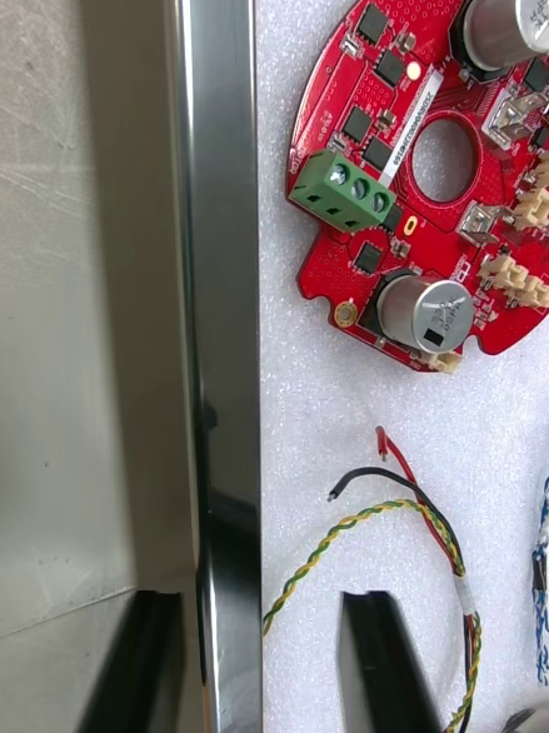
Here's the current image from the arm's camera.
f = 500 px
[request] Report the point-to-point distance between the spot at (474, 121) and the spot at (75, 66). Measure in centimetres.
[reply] 8.7
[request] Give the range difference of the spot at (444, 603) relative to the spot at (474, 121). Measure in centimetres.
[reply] 7.2
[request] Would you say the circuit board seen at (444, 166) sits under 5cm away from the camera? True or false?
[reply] False.
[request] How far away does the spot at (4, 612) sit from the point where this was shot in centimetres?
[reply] 9.8
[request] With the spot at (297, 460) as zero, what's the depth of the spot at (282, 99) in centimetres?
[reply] -2.9
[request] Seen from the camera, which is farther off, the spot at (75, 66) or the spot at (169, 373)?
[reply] spot at (169, 373)
